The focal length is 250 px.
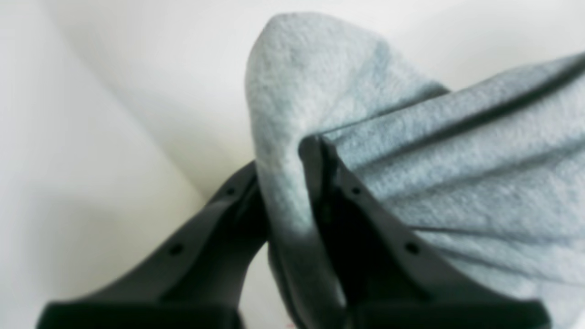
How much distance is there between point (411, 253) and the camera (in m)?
0.06

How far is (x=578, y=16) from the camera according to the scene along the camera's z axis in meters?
0.41

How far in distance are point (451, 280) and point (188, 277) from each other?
6.0 cm

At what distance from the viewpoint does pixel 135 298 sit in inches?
1.97

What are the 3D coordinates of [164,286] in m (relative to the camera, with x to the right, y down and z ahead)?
(-0.029, 0.026, 0.053)

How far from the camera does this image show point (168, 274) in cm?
5.7

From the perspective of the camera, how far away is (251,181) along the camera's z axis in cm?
9.9

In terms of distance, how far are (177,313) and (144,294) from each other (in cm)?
1.6

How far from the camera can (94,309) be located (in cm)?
4.1

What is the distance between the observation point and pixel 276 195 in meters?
0.09

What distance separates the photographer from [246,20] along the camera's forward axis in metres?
0.47

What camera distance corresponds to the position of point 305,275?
0.09m

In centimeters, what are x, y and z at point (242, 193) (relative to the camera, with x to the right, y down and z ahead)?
(-2.0, 1.0, 9.1)

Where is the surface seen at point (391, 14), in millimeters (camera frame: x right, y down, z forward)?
(168, -271, 438)
